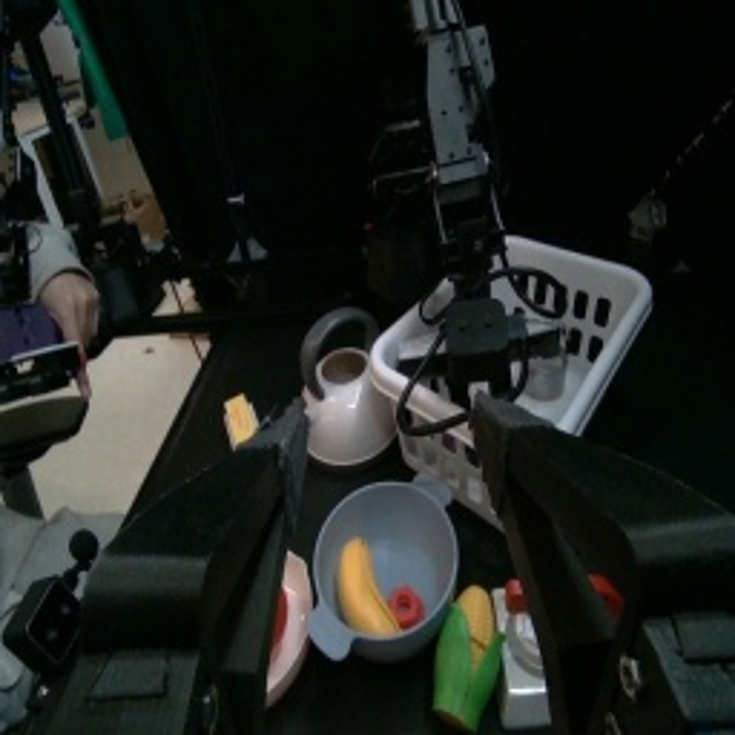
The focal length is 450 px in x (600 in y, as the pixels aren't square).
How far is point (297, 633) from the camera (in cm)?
38.6
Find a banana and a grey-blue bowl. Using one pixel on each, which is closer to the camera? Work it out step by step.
Banana: at (363, 607), depth ~ 36.9 cm
Grey-blue bowl: at (406, 526), depth ~ 43.1 cm
Compare the depths: 36.9 < 43.1
Closer: banana
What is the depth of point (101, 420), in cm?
175.9
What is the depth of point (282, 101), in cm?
73.0
